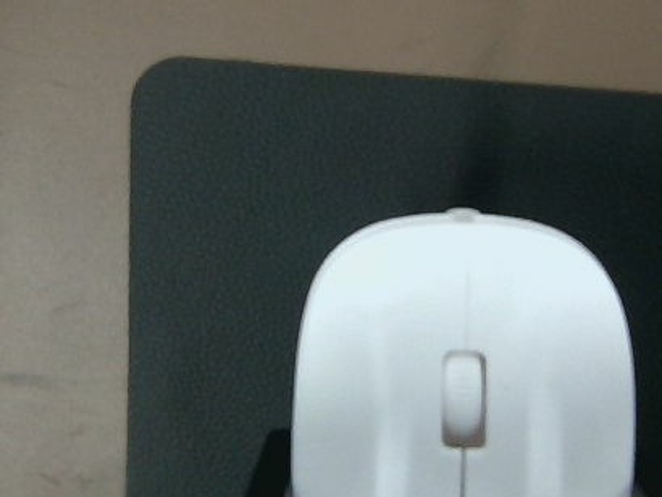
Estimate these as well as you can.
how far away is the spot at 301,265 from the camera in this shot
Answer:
Approximately 7 inches.
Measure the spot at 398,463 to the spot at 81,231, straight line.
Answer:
Approximately 4 inches.
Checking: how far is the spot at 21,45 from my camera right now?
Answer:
Approximately 7 inches.
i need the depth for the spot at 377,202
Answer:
Approximately 7 inches.
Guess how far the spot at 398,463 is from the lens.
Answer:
Approximately 5 inches.
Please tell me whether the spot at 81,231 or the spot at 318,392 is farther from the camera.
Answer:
The spot at 81,231.
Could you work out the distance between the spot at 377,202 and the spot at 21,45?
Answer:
Approximately 3 inches.
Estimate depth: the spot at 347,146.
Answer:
Approximately 7 inches.
